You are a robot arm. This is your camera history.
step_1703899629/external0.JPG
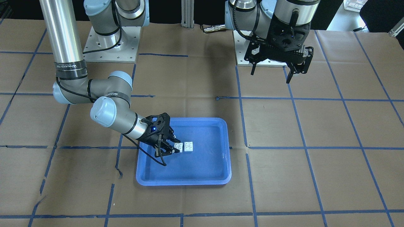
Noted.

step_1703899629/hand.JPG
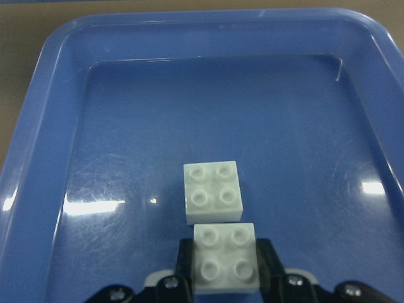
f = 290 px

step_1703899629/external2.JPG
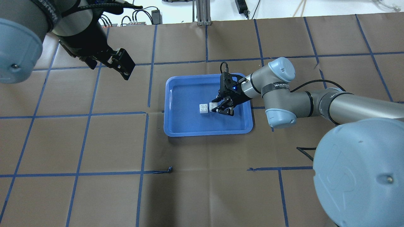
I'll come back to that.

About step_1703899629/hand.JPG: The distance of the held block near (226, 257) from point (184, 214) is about four centimetres.
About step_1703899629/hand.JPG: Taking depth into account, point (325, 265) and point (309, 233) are two centimetres apart.
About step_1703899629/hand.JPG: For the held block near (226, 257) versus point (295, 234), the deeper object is point (295, 234).
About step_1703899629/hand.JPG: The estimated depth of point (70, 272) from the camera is sixteen centimetres.
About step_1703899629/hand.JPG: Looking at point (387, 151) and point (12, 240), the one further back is point (387, 151).
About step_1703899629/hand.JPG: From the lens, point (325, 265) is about seventeen centimetres away.
